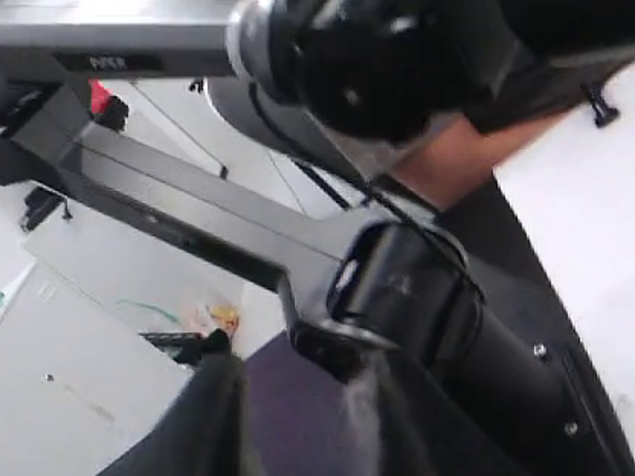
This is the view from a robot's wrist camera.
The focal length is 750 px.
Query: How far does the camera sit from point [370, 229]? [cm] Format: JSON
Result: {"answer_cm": 45}
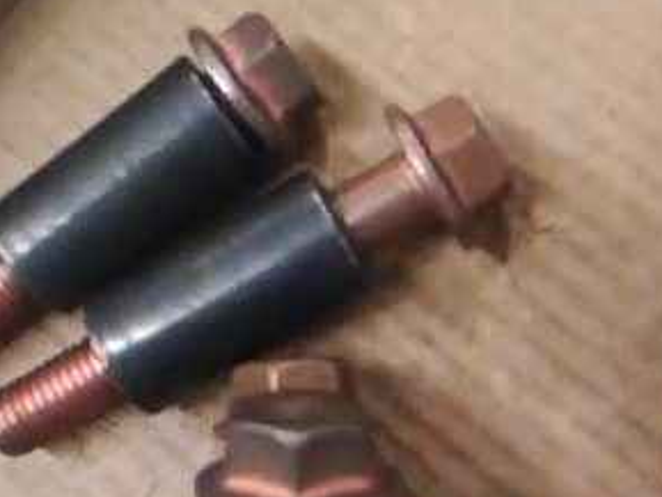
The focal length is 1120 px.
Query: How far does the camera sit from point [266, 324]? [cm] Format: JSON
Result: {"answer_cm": 14}
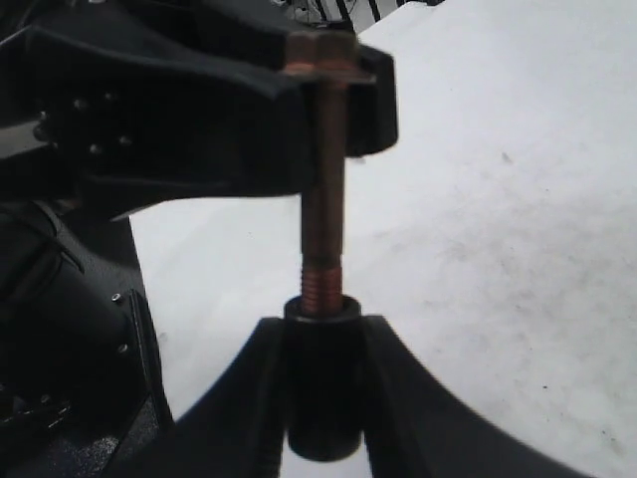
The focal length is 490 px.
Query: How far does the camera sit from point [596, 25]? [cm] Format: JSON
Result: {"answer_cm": 51}
